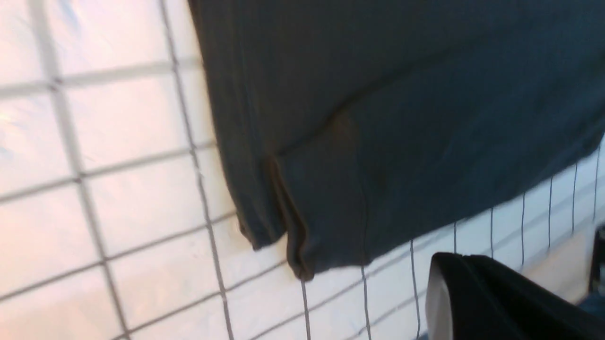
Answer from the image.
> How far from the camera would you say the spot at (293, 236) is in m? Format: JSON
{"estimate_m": 0.256}
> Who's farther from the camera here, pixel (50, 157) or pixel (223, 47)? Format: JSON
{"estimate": "pixel (223, 47)"}
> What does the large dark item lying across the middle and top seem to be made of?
Fabric
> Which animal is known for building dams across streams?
The beaver
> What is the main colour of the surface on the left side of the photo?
White or off-white
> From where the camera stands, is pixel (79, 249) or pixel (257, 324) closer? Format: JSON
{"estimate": "pixel (79, 249)"}
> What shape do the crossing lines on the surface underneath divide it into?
Rectangles or squares
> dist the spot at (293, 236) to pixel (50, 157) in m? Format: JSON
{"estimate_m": 0.133}
